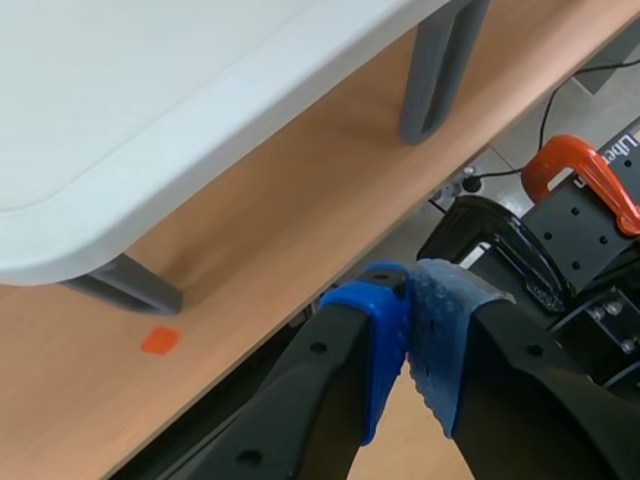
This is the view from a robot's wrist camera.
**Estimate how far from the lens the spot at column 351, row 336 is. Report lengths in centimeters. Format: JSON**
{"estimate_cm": 9.6}

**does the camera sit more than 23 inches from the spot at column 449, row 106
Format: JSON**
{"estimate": false}

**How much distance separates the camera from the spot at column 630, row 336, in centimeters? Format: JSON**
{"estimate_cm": 36.4}

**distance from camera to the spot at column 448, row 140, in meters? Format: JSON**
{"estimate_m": 0.469}

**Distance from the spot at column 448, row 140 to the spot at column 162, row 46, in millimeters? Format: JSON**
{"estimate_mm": 285}

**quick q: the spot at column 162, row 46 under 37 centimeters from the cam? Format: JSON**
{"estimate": true}

